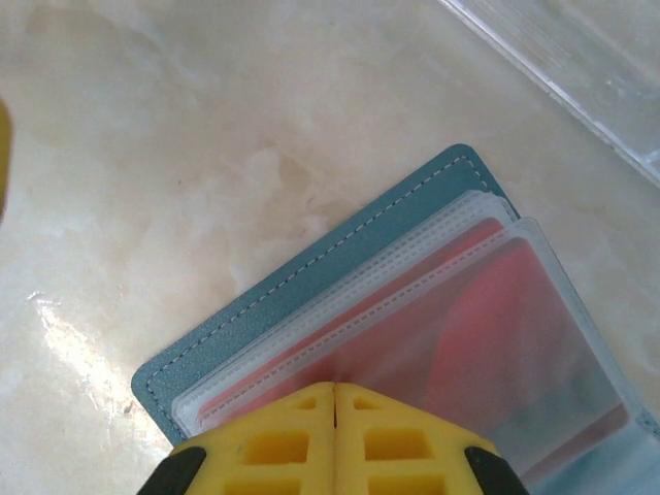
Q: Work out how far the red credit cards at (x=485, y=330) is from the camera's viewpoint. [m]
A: I'd say 0.106 m.
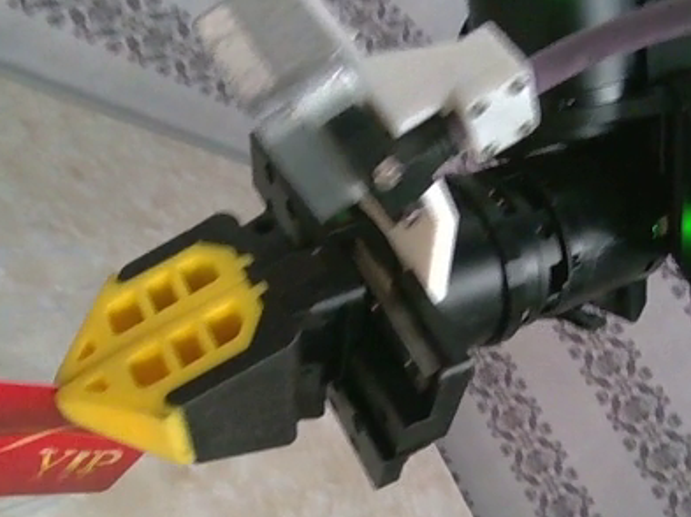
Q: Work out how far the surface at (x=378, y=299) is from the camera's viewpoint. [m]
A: I'd say 0.191 m.
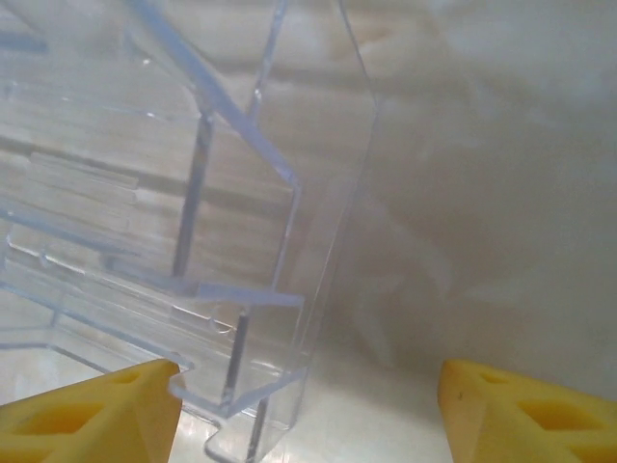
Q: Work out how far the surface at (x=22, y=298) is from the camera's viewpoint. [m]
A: I'd say 0.150 m.
